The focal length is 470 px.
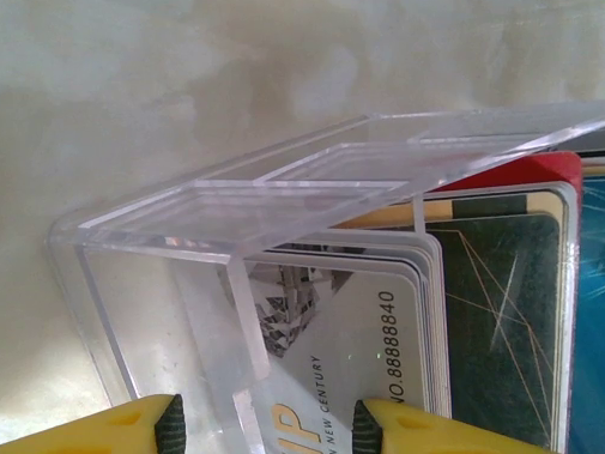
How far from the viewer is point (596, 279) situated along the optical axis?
10.5 cm

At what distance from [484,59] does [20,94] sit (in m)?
0.15

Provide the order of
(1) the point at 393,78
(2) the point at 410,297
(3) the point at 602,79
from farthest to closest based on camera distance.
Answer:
(3) the point at 602,79 > (1) the point at 393,78 > (2) the point at 410,297

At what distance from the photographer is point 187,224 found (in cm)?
9.1

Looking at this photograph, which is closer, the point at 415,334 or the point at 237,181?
the point at 415,334

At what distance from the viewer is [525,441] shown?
108 millimetres

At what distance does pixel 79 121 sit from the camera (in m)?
0.09

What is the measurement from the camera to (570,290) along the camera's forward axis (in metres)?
0.10

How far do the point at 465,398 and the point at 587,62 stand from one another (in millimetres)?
185

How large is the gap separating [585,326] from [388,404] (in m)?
0.05

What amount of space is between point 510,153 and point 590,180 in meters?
0.02

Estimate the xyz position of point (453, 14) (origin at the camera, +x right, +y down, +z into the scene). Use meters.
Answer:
(0.049, -0.069, 0.159)

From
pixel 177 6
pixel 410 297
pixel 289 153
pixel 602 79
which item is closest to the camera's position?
pixel 410 297

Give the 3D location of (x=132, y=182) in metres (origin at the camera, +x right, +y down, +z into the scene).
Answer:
(-0.037, -0.010, 0.101)

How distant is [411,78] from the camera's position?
15.2 cm

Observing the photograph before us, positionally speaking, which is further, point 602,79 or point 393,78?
point 602,79

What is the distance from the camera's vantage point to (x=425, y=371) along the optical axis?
8.6 centimetres

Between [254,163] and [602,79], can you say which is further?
[602,79]

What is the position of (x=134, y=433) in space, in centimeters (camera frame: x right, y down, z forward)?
(-2.6, 3.2, 7.0)

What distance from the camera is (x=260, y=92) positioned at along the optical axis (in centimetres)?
11.8

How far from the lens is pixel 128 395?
109 mm

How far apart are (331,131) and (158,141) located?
5.1 centimetres

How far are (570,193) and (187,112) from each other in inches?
3.19
